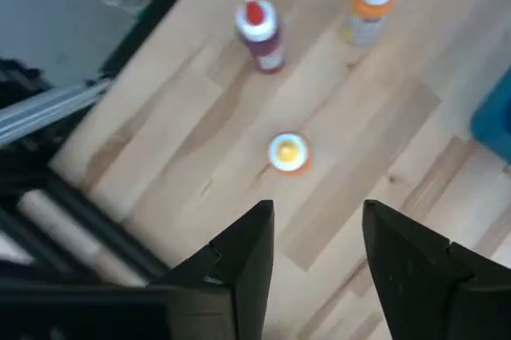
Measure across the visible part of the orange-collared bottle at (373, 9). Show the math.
Physical size ≈ 2.8 cm
Edges: (352, 3), (386, 13)
Apparent size = √((386 - 352)² + (13 - 3)²) = 35 px
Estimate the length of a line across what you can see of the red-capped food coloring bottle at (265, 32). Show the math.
Physical size ≈ 2.9 cm
Edges: (244, 41), (279, 27)
Apparent size = √((279 - 244)² + (41 - 27)²) = 38 px
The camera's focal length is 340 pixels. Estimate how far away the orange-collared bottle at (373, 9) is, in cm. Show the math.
Distance = focal length · physical size / apparent size = 340 · 2.8 / 35 = 27.2 cm
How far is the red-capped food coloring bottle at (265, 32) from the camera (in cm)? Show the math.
Distance = focal length · physical size / apparent size = 340 · 2.9 / 38 = 25.9 cm
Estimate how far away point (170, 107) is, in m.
0.34
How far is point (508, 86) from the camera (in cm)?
28.9
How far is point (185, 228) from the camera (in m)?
0.34
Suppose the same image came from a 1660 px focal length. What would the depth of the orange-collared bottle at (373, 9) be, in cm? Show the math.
Distance = focal length · physical size / apparent size = 1660 · 2.8 / 35 = 132.8 cm
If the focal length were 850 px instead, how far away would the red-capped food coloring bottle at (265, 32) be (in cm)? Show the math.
Distance = focal length · physical size / apparent size = 850 · 2.9 / 38 = 64.9 cm
